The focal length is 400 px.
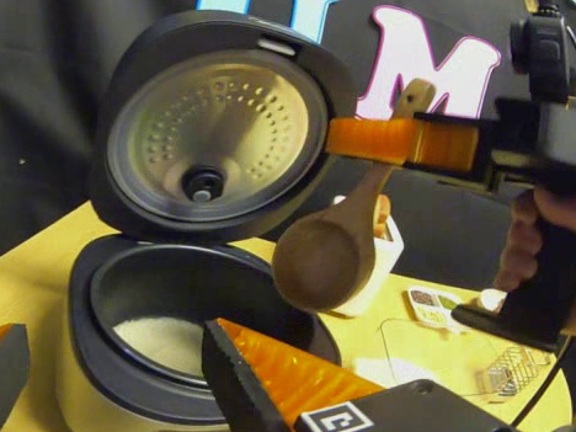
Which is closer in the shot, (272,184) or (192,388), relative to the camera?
(192,388)

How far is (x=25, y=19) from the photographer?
2.043 ft

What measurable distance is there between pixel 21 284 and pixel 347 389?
47.4 cm

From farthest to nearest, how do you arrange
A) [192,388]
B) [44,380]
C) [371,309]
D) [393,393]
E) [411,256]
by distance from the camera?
1. [411,256]
2. [371,309]
3. [44,380]
4. [192,388]
5. [393,393]

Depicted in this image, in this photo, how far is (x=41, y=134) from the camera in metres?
0.72

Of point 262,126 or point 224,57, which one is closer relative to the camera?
point 224,57

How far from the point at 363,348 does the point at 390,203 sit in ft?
1.36

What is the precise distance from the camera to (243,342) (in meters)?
0.14

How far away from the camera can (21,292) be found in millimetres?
408

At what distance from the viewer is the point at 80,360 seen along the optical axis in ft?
0.71

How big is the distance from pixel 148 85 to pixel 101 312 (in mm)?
193

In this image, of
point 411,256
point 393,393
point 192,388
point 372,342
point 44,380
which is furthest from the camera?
point 411,256

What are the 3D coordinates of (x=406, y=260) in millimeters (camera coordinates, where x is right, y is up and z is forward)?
(306, -130, 955)

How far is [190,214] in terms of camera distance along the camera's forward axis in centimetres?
38.5

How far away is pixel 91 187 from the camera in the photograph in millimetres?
312

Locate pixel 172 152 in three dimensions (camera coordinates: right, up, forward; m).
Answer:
(-0.101, 0.064, 0.333)

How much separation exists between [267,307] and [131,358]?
0.616ft

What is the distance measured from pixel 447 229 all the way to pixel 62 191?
94.1cm

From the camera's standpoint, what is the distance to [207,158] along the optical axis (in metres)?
0.35

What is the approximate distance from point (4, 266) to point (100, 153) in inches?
11.96

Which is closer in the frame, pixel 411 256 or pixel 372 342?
pixel 372 342

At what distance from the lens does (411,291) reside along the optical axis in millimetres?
808

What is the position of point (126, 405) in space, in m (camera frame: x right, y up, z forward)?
(-0.081, -0.136, 0.203)
